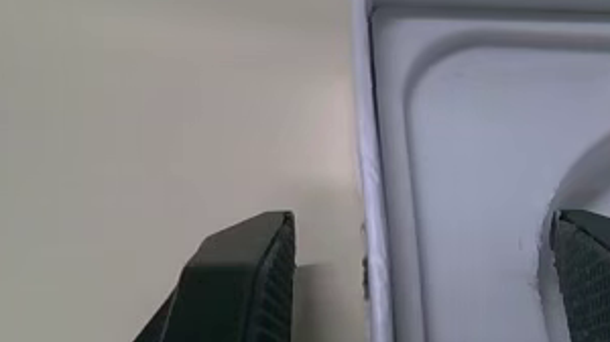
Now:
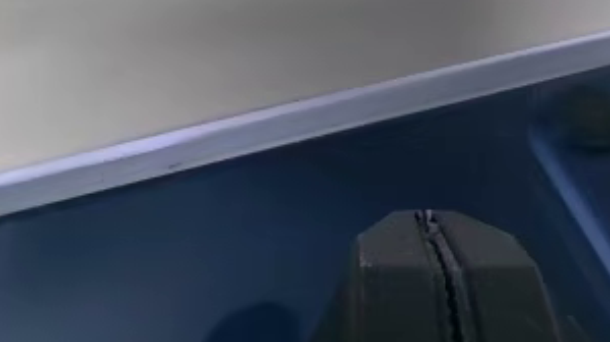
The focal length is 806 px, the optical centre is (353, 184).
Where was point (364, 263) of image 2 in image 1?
on the gripper
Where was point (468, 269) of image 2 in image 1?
on the gripper
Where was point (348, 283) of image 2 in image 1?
on the gripper
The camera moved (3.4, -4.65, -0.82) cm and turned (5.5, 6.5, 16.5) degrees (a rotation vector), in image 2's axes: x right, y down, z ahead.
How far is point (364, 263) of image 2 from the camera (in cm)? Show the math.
Same point in image 1: it moves with the camera, so can't triangulate
Depth by eye ≈ 7.5 cm
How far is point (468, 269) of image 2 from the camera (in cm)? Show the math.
Same point in image 1: it moves with the camera, so can't triangulate
Depth by eye ≈ 7.5 cm
